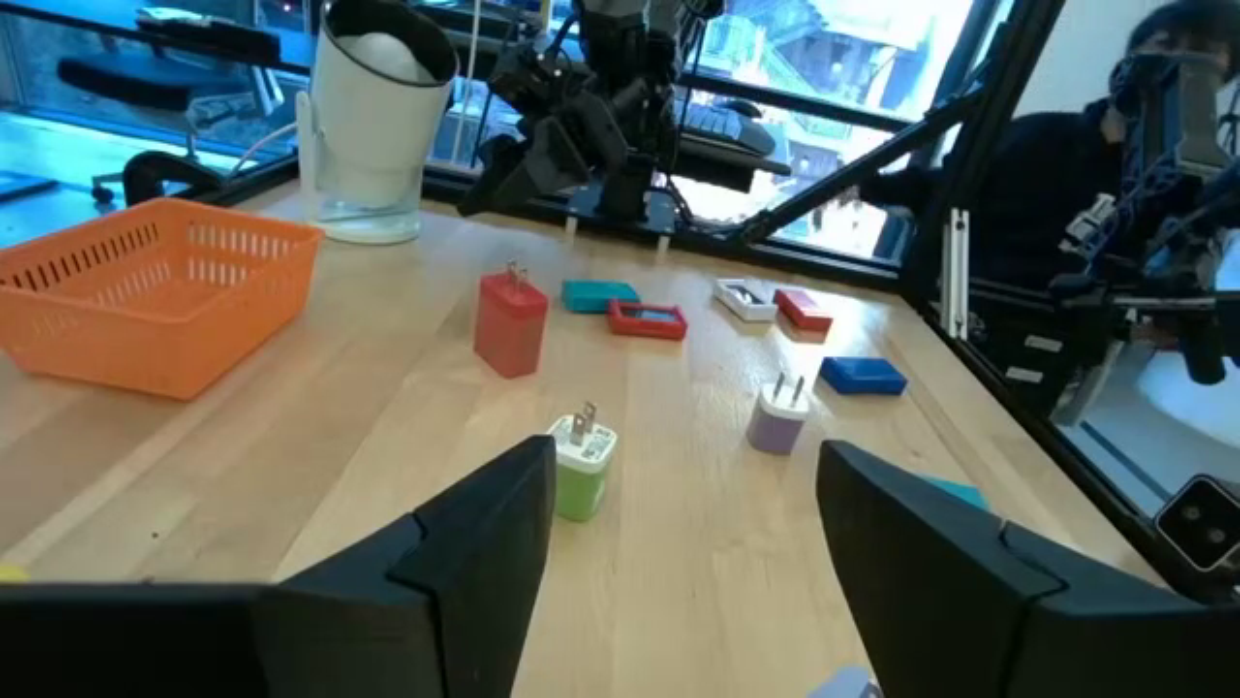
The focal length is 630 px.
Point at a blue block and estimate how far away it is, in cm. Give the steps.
Position in the image: (859, 377)
Opposite edges: (822, 376), (903, 376)
Size in pixels = 903 − 822 = 81 px
Real size ≈ 6.7 cm
Distance = focal length × real size / size in pixels = 630 × 6.7 / 81 = 52.1 cm
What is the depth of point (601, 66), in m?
0.544
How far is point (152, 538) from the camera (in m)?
0.255
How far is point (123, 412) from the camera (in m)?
0.316
